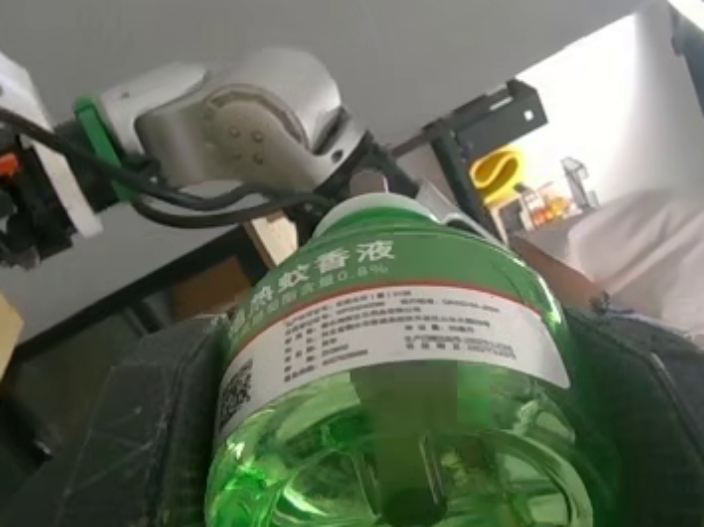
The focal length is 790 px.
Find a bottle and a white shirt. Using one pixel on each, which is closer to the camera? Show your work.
Bottle: at (412, 484), depth ≈ 7.7 cm
White shirt: at (677, 259), depth ≈ 92.9 cm
Compare the depths: 7.7 < 92.9
Closer: bottle
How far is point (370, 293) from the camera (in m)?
0.079
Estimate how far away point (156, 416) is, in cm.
7.1
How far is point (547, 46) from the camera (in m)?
0.845
